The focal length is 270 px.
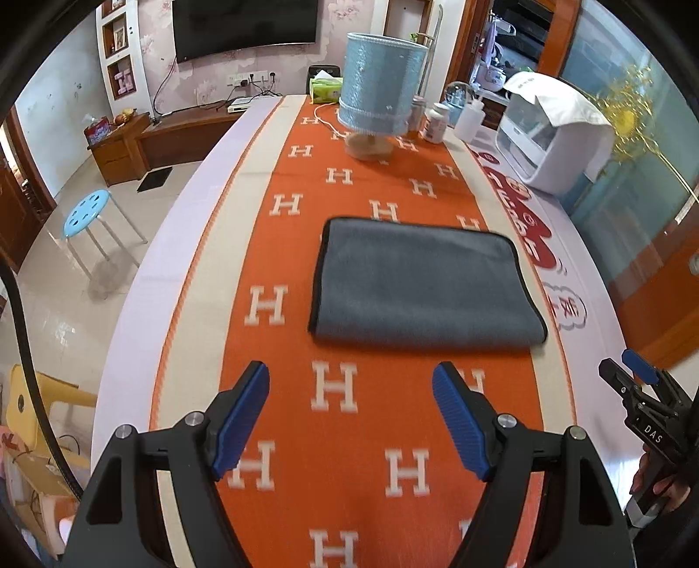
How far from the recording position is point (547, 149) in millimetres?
419

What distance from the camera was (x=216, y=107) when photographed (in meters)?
1.51

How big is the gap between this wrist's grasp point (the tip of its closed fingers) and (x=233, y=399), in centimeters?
6.2

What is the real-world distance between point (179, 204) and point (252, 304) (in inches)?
10.18

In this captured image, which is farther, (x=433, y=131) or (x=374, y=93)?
(x=433, y=131)

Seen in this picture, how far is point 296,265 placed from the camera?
32.8cm

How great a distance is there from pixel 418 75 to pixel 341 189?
250 mm

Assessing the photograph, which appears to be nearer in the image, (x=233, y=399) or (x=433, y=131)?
(x=233, y=399)

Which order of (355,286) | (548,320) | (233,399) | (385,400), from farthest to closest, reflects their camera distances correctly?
(548,320) > (355,286) > (385,400) > (233,399)

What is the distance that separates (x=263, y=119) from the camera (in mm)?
562

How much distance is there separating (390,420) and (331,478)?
81mm

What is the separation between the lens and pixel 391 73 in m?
0.31

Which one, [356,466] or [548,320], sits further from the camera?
[548,320]

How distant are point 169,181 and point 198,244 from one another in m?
1.84

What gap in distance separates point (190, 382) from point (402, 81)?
1.658 feet

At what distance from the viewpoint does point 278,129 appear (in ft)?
1.73

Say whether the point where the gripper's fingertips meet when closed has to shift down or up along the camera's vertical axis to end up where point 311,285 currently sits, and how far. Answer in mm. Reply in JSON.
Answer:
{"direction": "up", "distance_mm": 47}

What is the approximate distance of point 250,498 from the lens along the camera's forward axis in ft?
0.61

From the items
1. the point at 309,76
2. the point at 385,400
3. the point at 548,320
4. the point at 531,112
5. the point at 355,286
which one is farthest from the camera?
the point at 309,76

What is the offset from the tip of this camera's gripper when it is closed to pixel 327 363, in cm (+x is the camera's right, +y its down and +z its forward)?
(-2.2, 3.3, 13.7)

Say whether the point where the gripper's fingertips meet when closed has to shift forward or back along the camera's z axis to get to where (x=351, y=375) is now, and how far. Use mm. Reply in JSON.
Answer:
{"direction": "forward", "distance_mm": 132}

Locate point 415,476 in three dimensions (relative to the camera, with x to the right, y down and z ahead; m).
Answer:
(0.064, 0.174, 0.212)

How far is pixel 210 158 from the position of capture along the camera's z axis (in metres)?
0.45

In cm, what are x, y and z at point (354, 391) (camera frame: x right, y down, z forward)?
(0.5, 9.4, 25.4)

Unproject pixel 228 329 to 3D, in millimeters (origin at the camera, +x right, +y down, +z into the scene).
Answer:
(-132, 37, 274)

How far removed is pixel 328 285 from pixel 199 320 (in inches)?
6.12

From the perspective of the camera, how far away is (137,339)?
25.1 centimetres
